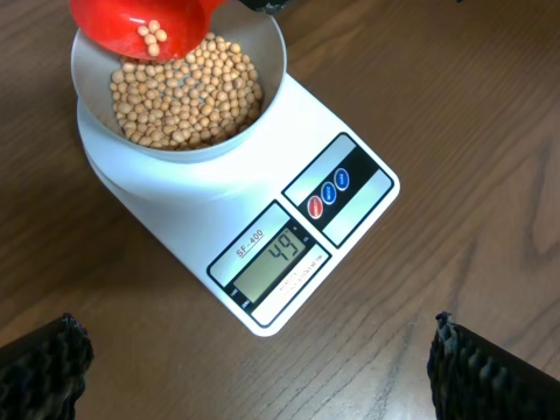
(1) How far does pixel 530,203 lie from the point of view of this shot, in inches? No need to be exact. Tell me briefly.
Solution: In camera coordinates, pixel 530,203 has a depth of 12 in.
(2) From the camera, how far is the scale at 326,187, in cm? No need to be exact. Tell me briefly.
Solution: From the viewpoint of this photo, the scale at 326,187 is 27 cm away.
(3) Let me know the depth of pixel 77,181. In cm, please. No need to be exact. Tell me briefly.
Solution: Seen from the camera, pixel 77,181 lies at a depth of 27 cm.
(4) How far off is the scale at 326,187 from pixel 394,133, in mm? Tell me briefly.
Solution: A string stretched from pixel 394,133 to the scale at 326,187 would measure 85 mm.
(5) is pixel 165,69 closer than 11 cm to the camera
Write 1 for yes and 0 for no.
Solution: 0
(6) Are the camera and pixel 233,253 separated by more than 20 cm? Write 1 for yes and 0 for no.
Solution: 1
